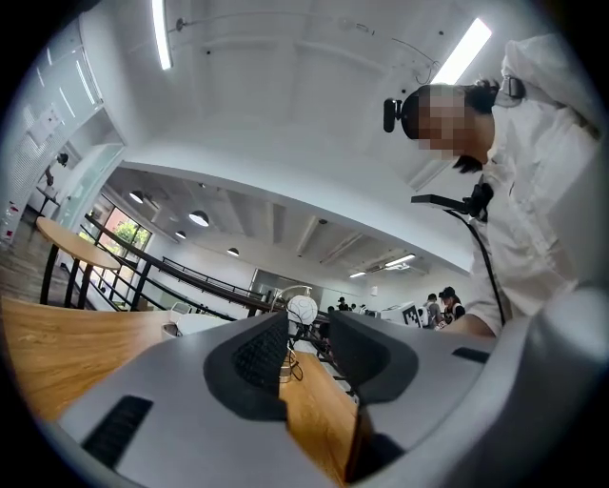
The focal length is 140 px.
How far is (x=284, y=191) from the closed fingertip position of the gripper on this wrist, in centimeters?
170.5

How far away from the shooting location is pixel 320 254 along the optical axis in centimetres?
678.0

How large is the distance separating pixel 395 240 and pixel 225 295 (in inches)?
85.11

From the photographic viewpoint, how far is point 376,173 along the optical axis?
85.91 inches

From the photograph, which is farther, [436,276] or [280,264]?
[280,264]

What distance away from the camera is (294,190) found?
1.692 metres

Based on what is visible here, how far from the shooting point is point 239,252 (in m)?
6.250

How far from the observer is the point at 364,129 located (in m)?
1.882

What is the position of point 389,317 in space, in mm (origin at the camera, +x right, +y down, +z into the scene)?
(161, 144, 238)

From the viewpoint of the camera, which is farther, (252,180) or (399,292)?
(399,292)

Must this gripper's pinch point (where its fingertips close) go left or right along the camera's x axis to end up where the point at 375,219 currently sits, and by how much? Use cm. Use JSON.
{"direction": "right", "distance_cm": 91.4}

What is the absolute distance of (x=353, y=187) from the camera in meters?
1.949

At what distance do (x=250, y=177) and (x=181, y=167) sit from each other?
1.077 meters

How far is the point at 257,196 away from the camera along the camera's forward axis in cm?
172.3

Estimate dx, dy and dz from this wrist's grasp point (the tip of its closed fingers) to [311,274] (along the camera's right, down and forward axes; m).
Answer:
(0.237, 1.401, 6.384)

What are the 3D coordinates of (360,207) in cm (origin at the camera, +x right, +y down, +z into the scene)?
(71.8, -48.0, 182.6)

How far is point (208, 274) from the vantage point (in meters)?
5.750

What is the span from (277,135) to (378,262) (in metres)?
5.338

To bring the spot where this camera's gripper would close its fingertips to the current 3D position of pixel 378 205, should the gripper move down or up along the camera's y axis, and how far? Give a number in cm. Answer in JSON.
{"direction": "up", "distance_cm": 60.3}

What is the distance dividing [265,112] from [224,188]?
5.629ft

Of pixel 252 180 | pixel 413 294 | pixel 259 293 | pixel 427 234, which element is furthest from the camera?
pixel 259 293

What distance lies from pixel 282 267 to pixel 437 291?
239.09 inches

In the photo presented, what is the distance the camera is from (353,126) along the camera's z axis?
191.3 centimetres

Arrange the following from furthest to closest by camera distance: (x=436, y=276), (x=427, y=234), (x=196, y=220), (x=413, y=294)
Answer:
(x=413, y=294) → (x=436, y=276) → (x=196, y=220) → (x=427, y=234)

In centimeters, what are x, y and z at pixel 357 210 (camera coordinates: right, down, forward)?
(66.4, -43.1, 179.4)

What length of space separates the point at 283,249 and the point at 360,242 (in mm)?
3513

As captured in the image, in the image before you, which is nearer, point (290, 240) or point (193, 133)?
point (193, 133)
